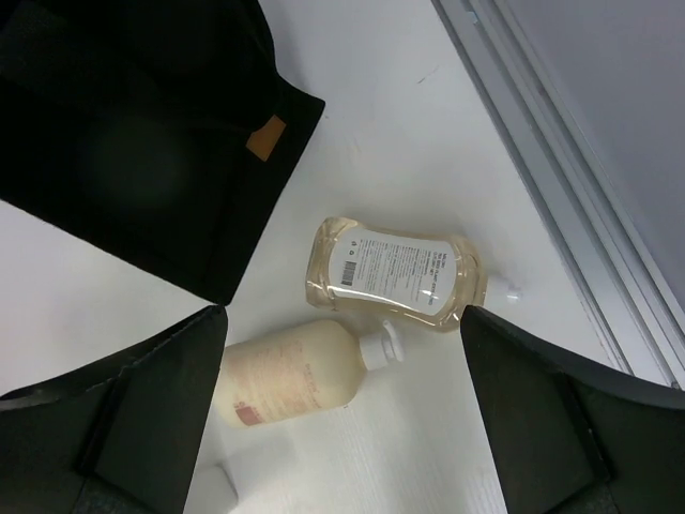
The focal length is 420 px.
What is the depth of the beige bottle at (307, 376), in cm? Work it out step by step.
True size ≈ 7.5 cm
Endpoints: (296, 325), (316, 412)
Apparent size = √((316 - 296)² + (412 - 325)²) = 89 px
Distance = focal length · true size / apparent size = 420 · 7.5 / 89 = 35.4 cm
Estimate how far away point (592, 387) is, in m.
0.07
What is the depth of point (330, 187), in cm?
45.4
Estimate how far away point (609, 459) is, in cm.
6.6
